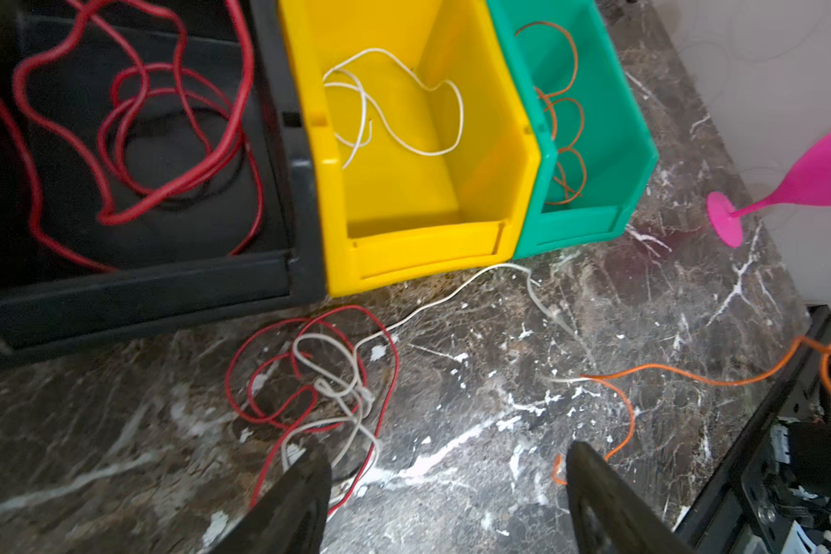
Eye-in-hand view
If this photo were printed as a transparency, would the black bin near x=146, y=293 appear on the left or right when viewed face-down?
Right
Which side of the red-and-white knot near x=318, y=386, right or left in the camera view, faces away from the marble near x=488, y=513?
Left
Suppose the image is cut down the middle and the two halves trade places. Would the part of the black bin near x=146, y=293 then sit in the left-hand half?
No
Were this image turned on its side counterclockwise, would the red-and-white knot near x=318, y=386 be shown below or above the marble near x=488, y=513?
Below
